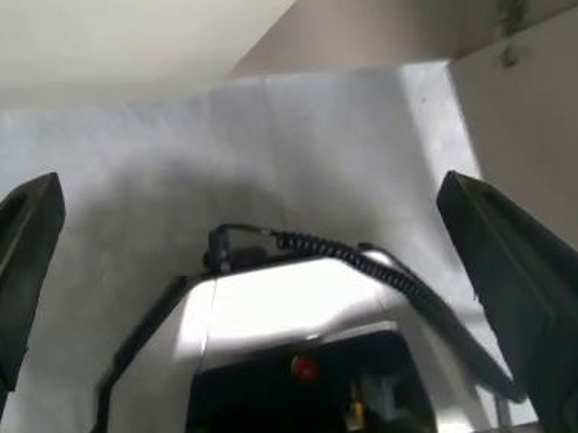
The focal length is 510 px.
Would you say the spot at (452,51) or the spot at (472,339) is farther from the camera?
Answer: It's the spot at (452,51).
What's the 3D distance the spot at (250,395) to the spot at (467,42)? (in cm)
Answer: approx 59.7 cm
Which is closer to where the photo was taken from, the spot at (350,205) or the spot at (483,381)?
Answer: The nearer one is the spot at (483,381).
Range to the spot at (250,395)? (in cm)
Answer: I'd estimate 55.6 cm.
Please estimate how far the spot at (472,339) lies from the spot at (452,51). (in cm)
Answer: Somewhere around 43.1 cm.
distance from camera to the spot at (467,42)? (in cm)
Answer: Maybe 78.7 cm.
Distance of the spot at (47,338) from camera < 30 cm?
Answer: no
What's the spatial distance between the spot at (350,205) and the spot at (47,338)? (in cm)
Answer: Roughly 52.8 cm in a straight line.
